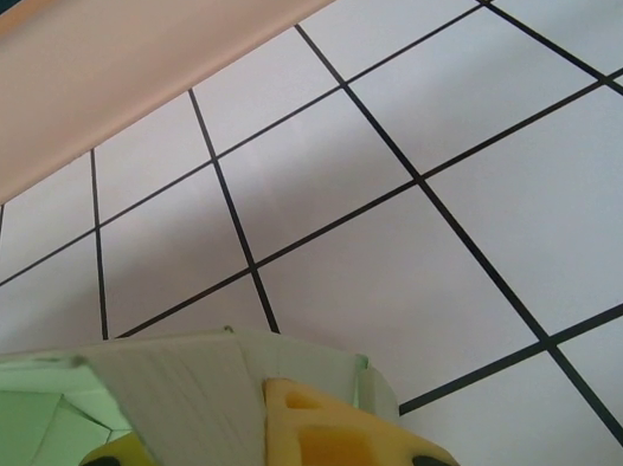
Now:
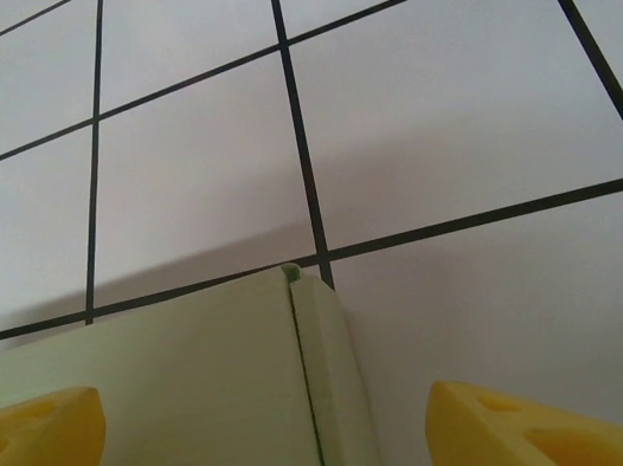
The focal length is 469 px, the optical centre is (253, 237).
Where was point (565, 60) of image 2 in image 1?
[460, 261]
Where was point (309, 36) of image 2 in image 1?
[272, 259]
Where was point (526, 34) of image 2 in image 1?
[429, 244]
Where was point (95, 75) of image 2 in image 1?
[101, 306]
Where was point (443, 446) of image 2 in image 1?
on the gripper
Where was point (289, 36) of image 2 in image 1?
[256, 260]
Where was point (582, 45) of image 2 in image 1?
[468, 249]
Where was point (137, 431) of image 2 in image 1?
out of view
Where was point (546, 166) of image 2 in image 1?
[468, 345]
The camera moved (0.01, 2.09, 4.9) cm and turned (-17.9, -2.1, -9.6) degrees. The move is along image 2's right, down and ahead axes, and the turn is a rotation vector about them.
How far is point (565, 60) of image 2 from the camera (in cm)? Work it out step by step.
Same point in image 1: (460, 261)
Lens distortion: small
Corrected for the turn = (460, 261) rotated by (17.9, 2.1, 9.6) degrees = (491, 149)
Shift in y = 149 - 60 = 89 px
Pixels from centre = 149 - 237 = -88 px
Depth = (focal length * move down - pixels from centre * move ahead) / shift = (469 * 2.09 - (-88) * 4.9) / 89 = (980.21 - (-431.2)) / 89 = 1411.41 / 89 = 15.9 cm
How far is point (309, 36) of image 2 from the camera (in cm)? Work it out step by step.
Same point in image 1: (272, 259)
Lens distortion: small
Corrected for the turn = (272, 259) rotated by (17.9, 2.1, 9.6) degrees = (299, 115)
Shift in y = 115 - 36 = 79 px
Pixels from centre = 115 - 237 = -122 px
Depth = (focal length * move down - pixels from centre * move ahead) / shift = (469 * 2.09 - (-122) * 4.9) / 79 = (980.21 - (-597.8)) / 79 = 1578.01 / 79 = 20.0 cm
